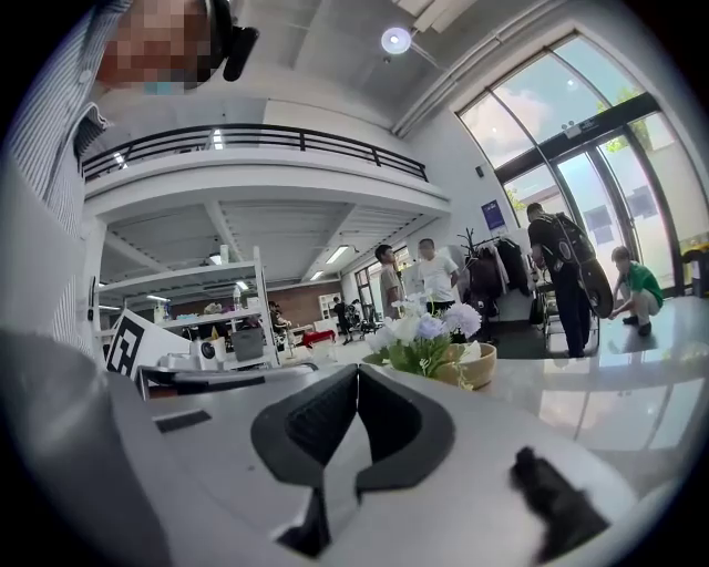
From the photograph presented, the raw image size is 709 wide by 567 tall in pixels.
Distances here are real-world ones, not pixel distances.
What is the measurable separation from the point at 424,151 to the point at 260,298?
4424 millimetres

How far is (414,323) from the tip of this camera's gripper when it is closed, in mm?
168

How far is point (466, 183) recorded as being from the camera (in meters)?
2.559

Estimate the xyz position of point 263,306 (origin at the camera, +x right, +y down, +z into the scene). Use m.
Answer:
(-0.819, 0.209, 1.341)

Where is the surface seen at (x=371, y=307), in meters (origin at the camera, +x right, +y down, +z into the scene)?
(0.441, 0.747, 4.934)

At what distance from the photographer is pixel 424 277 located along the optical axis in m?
2.097

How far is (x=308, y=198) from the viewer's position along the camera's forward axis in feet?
6.245

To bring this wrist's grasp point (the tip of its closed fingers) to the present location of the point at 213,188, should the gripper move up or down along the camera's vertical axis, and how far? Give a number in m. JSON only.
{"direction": "up", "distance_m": 1.016}

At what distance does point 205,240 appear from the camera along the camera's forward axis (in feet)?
8.063

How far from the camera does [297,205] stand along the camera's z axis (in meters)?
2.355

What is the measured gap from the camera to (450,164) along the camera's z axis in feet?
9.026

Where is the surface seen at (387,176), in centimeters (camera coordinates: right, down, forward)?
(43.9, -153.8, 217.2)

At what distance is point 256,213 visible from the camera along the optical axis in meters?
2.245

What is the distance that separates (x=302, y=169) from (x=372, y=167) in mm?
982

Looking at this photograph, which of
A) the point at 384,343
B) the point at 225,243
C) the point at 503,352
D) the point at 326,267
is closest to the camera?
the point at 384,343

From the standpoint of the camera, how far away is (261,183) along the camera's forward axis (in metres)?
1.484

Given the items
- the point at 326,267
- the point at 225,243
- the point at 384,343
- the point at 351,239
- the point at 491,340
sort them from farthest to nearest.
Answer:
the point at 326,267 → the point at 351,239 → the point at 225,243 → the point at 491,340 → the point at 384,343

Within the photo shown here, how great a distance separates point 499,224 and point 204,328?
23.731 feet

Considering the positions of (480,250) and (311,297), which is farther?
(311,297)

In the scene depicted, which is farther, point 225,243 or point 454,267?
point 225,243

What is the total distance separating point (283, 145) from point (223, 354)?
2776 mm

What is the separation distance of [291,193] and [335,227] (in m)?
1.383

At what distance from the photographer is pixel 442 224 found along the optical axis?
10.531ft

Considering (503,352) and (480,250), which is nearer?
(503,352)

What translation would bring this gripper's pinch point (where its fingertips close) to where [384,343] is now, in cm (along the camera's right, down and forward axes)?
(5.9, 6.0, 18.8)

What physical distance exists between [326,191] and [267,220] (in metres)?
1.329

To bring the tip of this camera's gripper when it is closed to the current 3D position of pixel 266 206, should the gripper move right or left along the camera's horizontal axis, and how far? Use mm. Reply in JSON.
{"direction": "left", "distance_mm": 1317}
